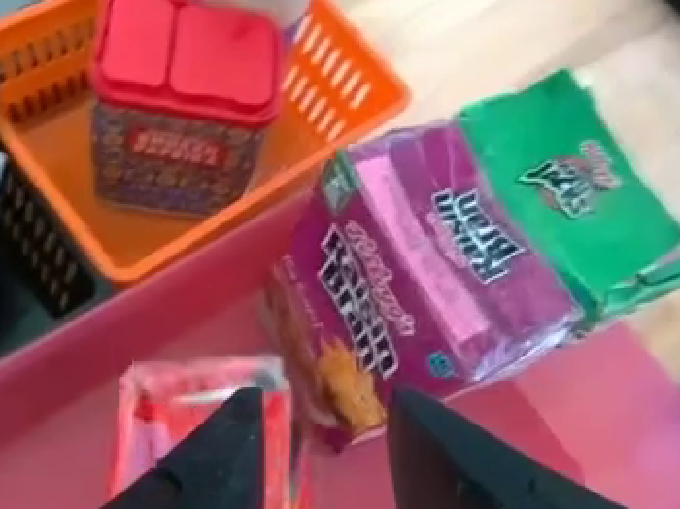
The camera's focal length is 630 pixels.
* **required jaw opening for the pink Raisin Bran carton at (420, 302) (cm):** 6.9
